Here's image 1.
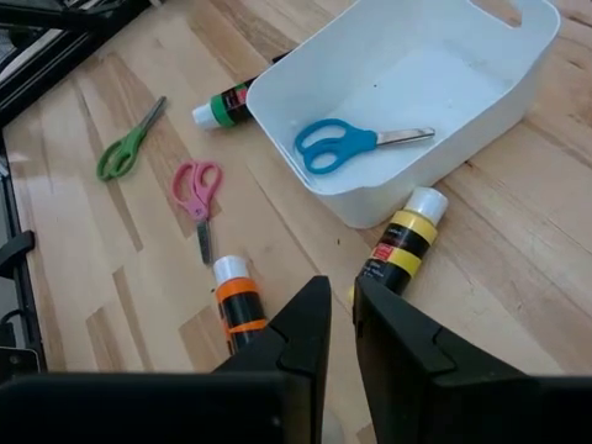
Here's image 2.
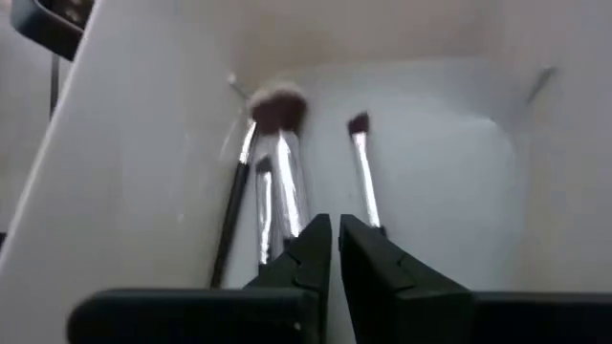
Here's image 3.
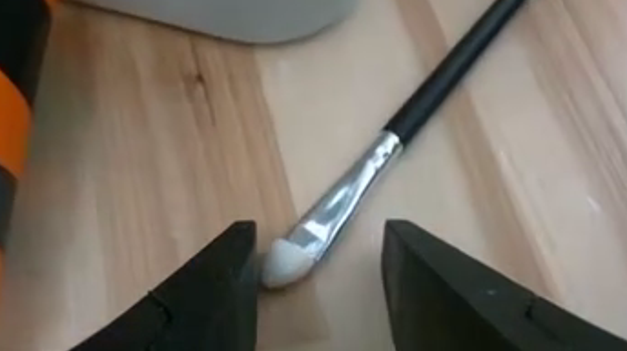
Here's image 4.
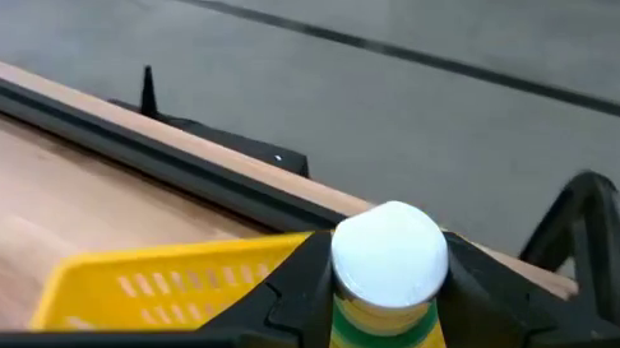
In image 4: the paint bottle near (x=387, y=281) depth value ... 8.5 cm.
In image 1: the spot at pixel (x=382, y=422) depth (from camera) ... 8.1 cm.
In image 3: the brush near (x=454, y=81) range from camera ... 13.0 cm.
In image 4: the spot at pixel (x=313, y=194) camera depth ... 23.7 cm.
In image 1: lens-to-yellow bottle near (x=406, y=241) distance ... 27.6 cm.
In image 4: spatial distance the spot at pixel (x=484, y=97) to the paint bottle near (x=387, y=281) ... 163.5 cm.
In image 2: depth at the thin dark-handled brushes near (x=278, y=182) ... 14.0 cm.
